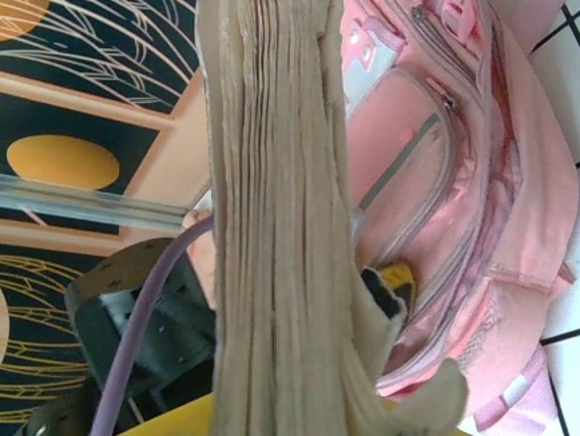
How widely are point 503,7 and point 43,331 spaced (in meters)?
0.79

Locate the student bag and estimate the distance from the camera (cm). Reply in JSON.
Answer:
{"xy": [448, 155], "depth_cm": 37.0}

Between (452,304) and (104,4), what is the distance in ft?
1.67

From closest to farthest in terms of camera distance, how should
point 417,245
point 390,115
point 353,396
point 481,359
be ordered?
point 353,396
point 481,359
point 417,245
point 390,115

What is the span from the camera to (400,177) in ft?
1.34

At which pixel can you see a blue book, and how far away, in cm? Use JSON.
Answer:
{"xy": [274, 155], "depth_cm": 7.2}

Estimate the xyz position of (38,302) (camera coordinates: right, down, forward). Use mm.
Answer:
(-415, 140, 853)

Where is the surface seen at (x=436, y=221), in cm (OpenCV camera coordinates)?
(10.2, 0.2, 37.3)

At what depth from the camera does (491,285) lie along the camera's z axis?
32.9 centimetres

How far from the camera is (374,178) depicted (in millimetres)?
439

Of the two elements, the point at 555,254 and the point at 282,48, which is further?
the point at 555,254

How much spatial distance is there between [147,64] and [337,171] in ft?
2.23

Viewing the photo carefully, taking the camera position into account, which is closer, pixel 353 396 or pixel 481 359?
pixel 353 396

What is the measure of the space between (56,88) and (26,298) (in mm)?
354

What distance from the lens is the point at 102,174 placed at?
910mm

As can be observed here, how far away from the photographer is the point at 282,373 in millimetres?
61

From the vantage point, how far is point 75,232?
93.8cm

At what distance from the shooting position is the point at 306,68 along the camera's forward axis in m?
0.08

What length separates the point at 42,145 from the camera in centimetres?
82.1
